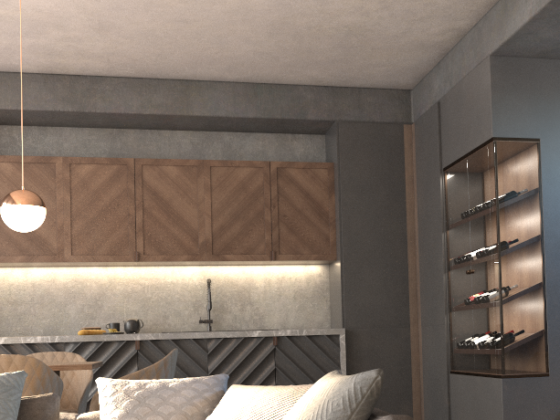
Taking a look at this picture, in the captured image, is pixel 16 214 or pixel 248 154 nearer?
pixel 16 214

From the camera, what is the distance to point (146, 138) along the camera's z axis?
289 inches

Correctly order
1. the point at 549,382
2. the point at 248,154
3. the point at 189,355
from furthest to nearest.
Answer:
1. the point at 248,154
2. the point at 189,355
3. the point at 549,382

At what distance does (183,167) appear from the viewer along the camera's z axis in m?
7.00

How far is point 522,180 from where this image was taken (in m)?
5.43

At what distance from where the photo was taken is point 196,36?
6.05 m

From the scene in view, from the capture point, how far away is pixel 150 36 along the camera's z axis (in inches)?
238

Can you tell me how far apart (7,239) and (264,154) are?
7.55ft

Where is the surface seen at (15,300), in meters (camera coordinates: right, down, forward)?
(-2.21, 0.77, 6.96)

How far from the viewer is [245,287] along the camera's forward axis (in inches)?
285

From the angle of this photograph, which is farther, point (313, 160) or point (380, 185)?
point (313, 160)

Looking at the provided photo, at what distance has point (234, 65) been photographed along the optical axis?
21.8 feet

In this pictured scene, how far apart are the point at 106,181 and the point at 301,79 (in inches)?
71.9

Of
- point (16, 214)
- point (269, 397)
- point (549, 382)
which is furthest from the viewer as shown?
point (549, 382)

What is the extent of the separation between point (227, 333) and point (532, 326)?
8.19 ft

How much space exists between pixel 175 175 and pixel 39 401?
4101 millimetres

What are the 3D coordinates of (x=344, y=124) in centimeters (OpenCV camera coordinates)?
(57, -73, 710)

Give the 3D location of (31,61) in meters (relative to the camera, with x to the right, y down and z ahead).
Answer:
(-1.88, -1.11, 6.55)

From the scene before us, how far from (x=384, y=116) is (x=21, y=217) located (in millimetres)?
3583

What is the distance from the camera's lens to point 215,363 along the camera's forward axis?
21.5 feet

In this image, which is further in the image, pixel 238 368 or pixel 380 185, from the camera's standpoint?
pixel 380 185

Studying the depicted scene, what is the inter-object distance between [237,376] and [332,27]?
111 inches

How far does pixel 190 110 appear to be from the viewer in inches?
273
